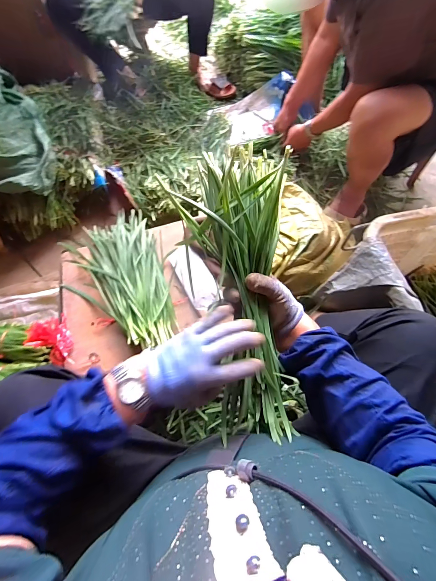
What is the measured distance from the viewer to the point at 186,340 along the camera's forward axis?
0.41 m

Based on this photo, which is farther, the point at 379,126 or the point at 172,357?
the point at 379,126

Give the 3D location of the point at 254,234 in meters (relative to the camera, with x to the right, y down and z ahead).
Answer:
(0.054, -0.086, 0.445)

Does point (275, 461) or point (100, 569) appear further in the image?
point (275, 461)

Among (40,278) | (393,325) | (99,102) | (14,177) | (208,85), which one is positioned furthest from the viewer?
(208,85)

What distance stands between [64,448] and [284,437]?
266mm

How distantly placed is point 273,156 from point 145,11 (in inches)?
36.47

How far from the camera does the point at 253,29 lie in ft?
4.08

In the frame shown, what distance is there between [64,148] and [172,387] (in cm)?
106.8

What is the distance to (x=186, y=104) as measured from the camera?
131.7cm

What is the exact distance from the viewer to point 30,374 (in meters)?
0.49

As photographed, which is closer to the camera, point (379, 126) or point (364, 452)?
point (364, 452)

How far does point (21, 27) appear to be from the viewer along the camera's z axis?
3.472 ft

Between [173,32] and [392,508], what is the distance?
2287 millimetres

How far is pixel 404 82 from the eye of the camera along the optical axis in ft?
2.38

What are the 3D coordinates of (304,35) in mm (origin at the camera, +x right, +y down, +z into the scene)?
(330, -974, 1063)

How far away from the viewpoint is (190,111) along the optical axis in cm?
132.3

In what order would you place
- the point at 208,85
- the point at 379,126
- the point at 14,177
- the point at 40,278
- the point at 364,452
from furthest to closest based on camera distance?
1. the point at 208,85
2. the point at 40,278
3. the point at 14,177
4. the point at 379,126
5. the point at 364,452

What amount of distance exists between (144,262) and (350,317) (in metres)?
0.49

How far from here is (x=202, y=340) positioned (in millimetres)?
402

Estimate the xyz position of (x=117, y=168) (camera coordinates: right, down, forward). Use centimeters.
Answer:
(-42.6, -52.1, 123.2)

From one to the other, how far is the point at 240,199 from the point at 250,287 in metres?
0.13

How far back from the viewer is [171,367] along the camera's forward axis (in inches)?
15.82
